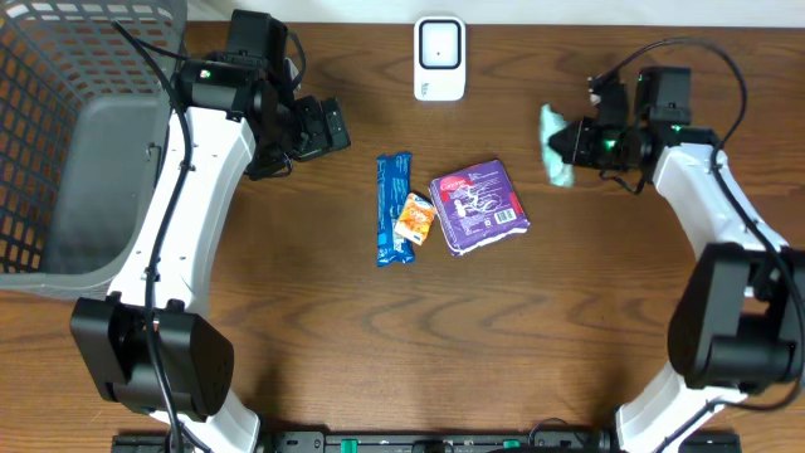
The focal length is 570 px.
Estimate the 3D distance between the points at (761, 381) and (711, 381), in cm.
4.0
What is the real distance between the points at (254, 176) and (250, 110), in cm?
21.9
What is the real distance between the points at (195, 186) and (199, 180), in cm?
0.6
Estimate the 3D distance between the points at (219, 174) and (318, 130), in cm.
21.6
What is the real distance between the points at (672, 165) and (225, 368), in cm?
49.0
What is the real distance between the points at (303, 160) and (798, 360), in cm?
53.8
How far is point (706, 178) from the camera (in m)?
0.568
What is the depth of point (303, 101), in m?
0.688
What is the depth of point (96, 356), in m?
0.435
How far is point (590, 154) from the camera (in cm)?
79.7
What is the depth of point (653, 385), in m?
0.616
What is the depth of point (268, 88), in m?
0.542
